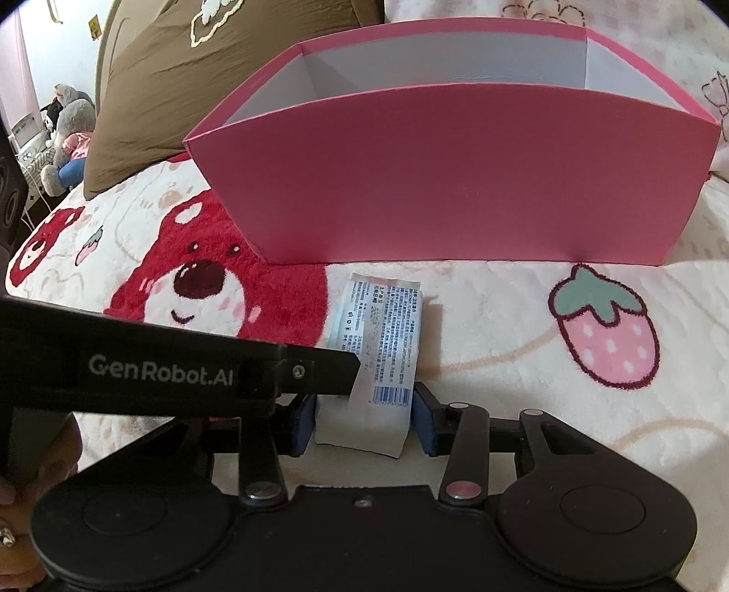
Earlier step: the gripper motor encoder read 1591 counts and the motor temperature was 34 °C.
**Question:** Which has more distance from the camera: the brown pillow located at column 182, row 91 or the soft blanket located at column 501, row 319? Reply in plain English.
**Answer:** The brown pillow is farther.

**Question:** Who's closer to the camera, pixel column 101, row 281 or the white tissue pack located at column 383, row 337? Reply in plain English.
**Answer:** The nearer one is the white tissue pack located at column 383, row 337.

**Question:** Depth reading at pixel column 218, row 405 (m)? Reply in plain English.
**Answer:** The depth is 0.071 meters.

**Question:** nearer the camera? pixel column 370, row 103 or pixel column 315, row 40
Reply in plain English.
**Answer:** Pixel column 370, row 103, I think.

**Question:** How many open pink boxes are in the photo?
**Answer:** There is one open pink box.

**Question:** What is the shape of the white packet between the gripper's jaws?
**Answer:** A rectangular block

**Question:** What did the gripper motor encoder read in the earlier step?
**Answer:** The gripper motor encoder read 1591 counts.

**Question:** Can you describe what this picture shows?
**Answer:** A black gripper is around a white packet with printed text on a bear and strawberry patterned blanket, with an open pink box and a brown pillow behind it.

